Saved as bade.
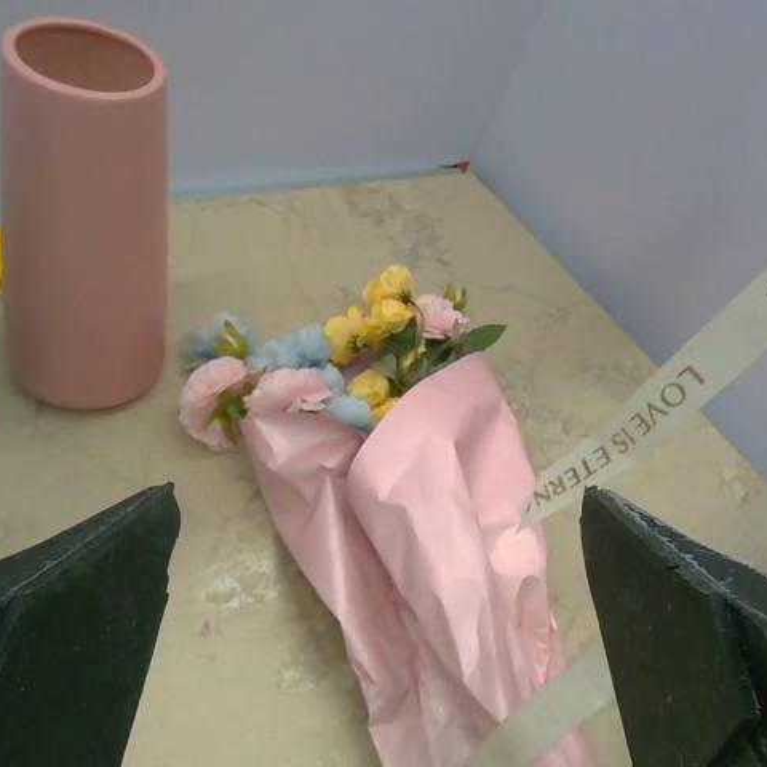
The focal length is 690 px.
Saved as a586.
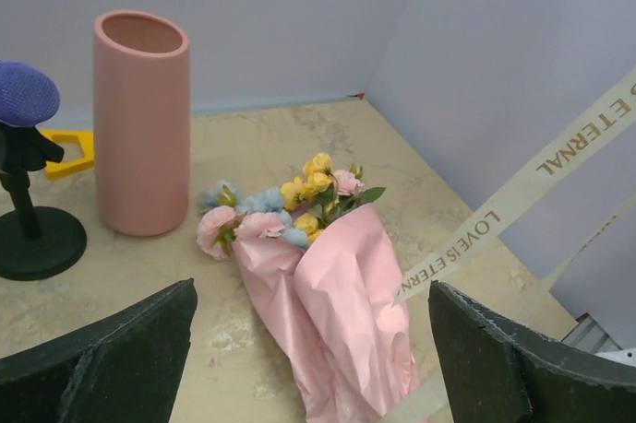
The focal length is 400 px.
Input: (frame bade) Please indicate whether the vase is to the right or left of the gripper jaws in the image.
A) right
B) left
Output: B
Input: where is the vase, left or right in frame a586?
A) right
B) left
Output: B
